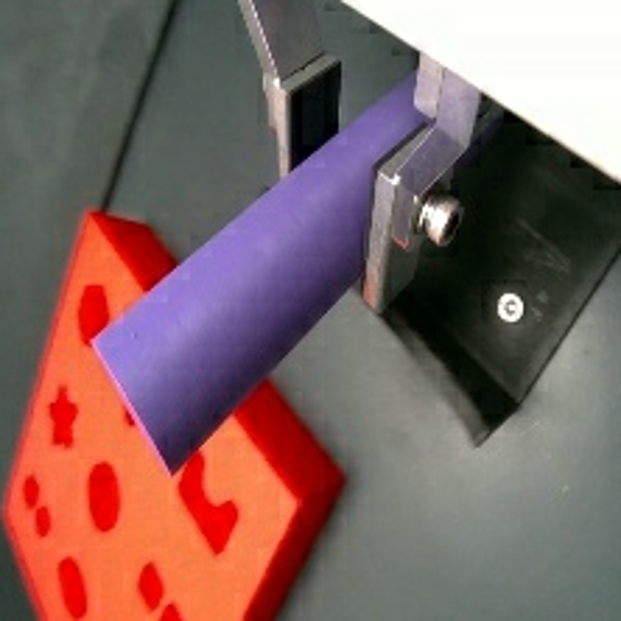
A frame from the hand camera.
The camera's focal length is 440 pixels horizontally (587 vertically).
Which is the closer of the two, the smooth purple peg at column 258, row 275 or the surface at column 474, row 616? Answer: the smooth purple peg at column 258, row 275
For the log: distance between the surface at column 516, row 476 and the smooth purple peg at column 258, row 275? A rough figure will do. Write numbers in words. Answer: fifteen centimetres
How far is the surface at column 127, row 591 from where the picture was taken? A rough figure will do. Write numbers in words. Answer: twenty-eight centimetres
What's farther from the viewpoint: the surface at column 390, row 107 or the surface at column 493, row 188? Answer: the surface at column 493, row 188
